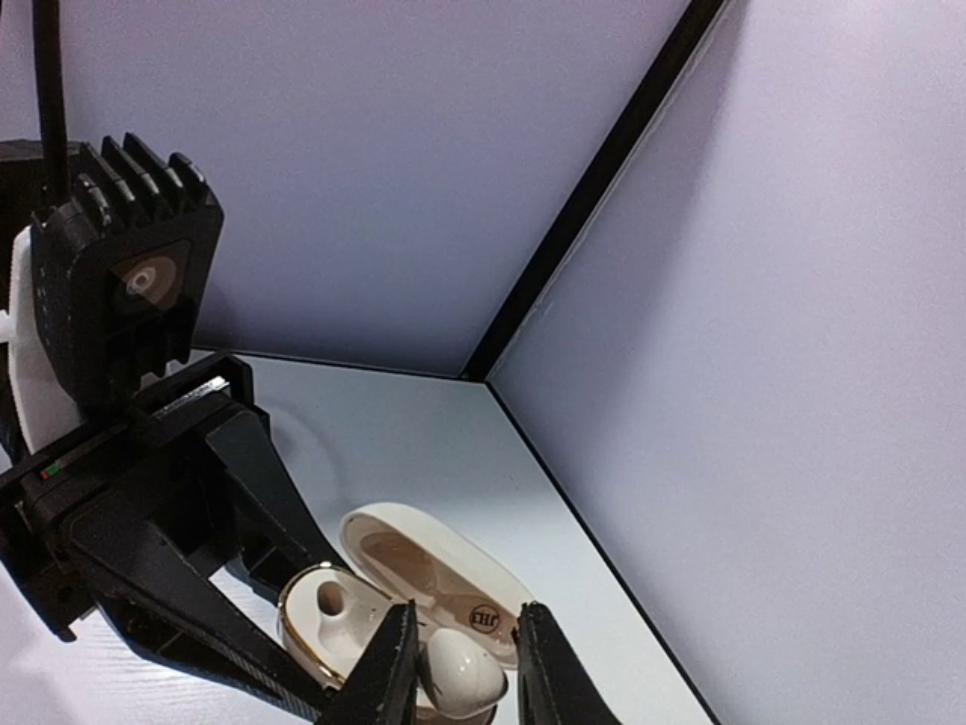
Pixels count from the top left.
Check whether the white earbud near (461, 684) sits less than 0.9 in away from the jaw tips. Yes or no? Yes.
